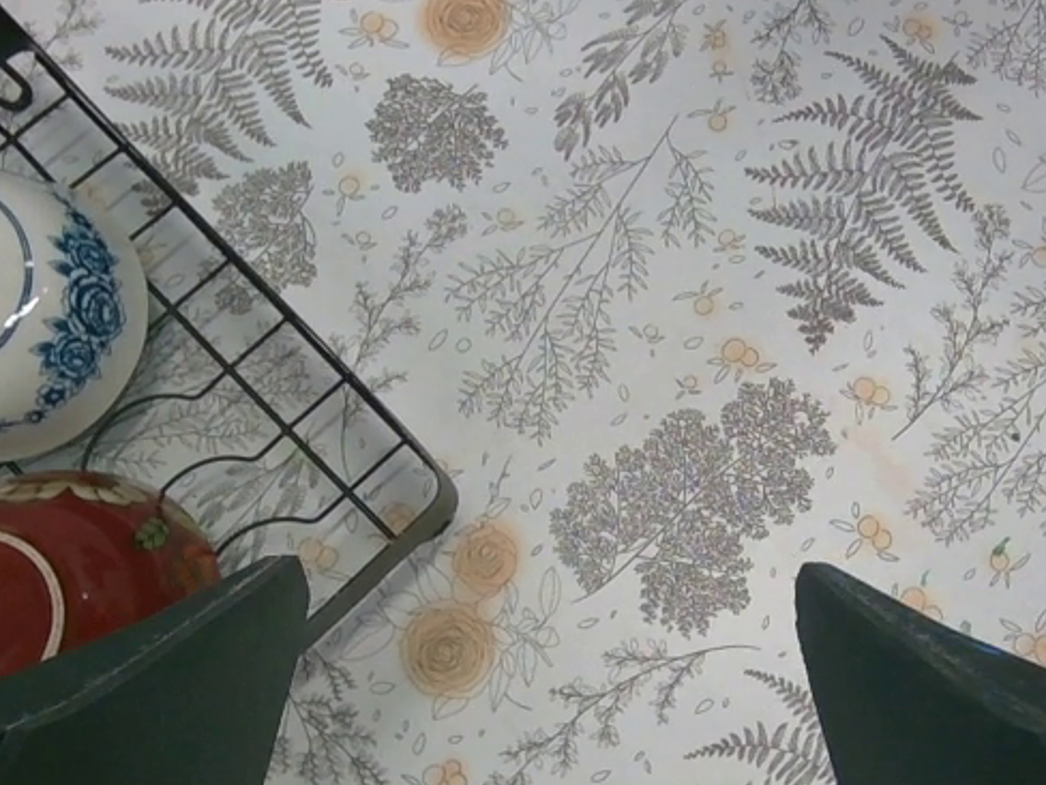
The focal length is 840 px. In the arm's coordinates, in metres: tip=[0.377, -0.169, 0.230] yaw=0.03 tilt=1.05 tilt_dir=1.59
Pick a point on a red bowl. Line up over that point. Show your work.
Red bowl: pixel (37, 565)
Where the gripper would land: (542, 605)
Offset right in the picture ~ -0.160 m
Offset up in the picture ~ 0.009 m
Picture right, in the arm's axes = (cos(yaw), sin(yaw)) = (cos(0.03), sin(0.03)) = (1.000, 0.030)
Picture up, in the arm's axes = (-sin(yaw), cos(yaw)) = (-0.030, 1.000)
Move = offset right * picture right + offset up * picture up = -0.160 * (1.000, 0.030) + 0.009 * (-0.030, 1.000) = (-0.160, 0.004) m
New position = tip + move = (0.377, -0.169) + (-0.160, 0.004) = (0.217, -0.165) m
Length of the move = sqrt((-0.160)**2 + 0.004**2) = 0.160 m
Already lined up (within 0.02 m)? 0.160 >= 0.02, so no
